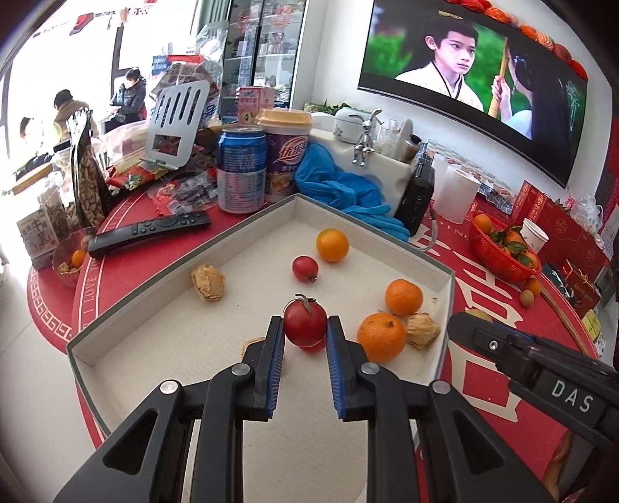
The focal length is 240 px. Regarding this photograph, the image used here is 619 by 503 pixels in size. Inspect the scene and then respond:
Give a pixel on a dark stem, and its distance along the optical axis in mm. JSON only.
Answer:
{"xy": [306, 301], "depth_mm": 118}

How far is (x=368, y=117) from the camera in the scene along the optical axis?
10.21 inches

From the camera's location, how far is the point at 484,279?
0.277 meters

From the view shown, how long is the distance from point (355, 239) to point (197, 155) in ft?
0.926

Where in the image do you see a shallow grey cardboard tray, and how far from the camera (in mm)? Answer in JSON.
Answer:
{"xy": [267, 211], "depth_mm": 249}

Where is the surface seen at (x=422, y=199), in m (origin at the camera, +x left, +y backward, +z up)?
(-0.161, -0.285, 0.088)

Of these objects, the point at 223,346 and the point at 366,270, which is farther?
the point at 366,270

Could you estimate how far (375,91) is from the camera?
1420 millimetres

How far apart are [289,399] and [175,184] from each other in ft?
1.056

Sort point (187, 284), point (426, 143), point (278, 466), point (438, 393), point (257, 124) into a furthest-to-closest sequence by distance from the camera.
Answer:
point (426, 143)
point (257, 124)
point (187, 284)
point (278, 466)
point (438, 393)

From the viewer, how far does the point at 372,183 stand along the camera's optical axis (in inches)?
12.06

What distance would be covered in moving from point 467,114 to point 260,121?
1.770 m

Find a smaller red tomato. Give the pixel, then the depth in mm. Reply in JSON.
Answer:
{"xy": [305, 268], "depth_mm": 209}

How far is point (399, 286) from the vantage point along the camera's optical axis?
194 millimetres

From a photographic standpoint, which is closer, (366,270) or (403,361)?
(403,361)

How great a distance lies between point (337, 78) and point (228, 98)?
3.738ft

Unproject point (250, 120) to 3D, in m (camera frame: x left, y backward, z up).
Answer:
(0.081, -0.306, 0.218)

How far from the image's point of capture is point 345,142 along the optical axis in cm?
30.3

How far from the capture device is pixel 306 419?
0.423 feet

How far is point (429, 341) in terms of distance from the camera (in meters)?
0.181
